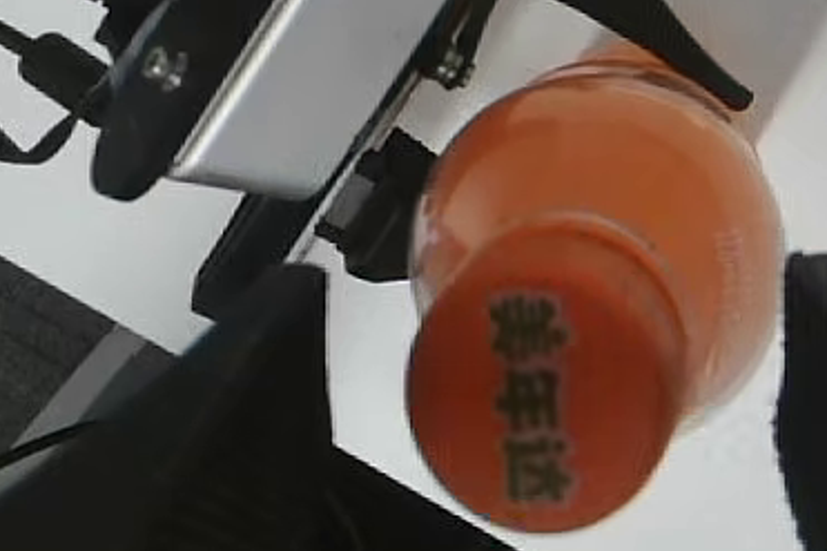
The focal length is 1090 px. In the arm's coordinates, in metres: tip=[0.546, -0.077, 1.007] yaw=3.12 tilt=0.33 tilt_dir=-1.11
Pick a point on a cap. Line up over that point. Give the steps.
Cap: pixel (545, 389)
Spot straight below the gripper: (556, 345)
Offset right in the picture: about 0.001 m
Offset up in the picture: about -0.001 m
Picture right, in the arm's axes = (cos(yaw), sin(yaw)) = (cos(3.12), sin(3.12)) = (-1.000, 0.022)
Picture up, in the arm's axes = (-sin(yaw), cos(yaw)) = (-0.022, -1.000)
Move = offset right * picture right + offset up * picture up = 0.001 * (-1.000, 0.022) + (-0.001) * (-0.022, -1.000) = (-0.001, 0.001) m
Target = tip + move = (0.546, -0.077) + (-0.001, 0.001) = (0.545, -0.076) m
Length of the move = sqrt((-0.001)^2 + 0.001^2) = 0.001 m
Already lined up (within 0.02 m)? 0.001 < 0.02, so yes
